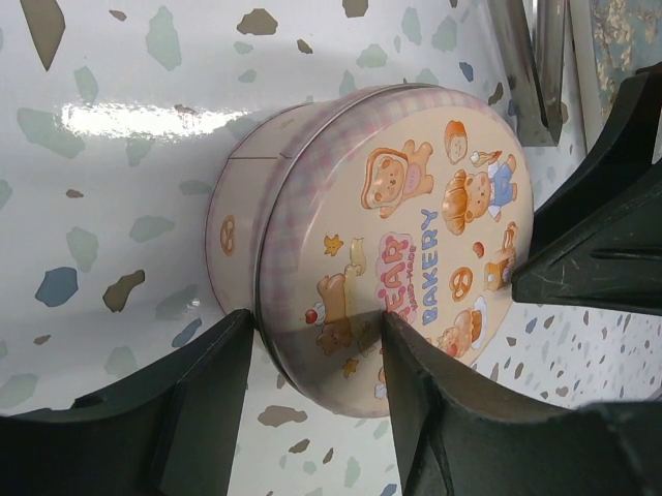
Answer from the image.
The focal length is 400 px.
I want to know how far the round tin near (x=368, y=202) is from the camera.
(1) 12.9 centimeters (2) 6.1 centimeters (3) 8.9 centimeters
(1) 12.9 centimeters
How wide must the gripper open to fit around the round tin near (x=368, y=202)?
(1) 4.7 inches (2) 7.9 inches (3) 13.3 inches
(1) 4.7 inches
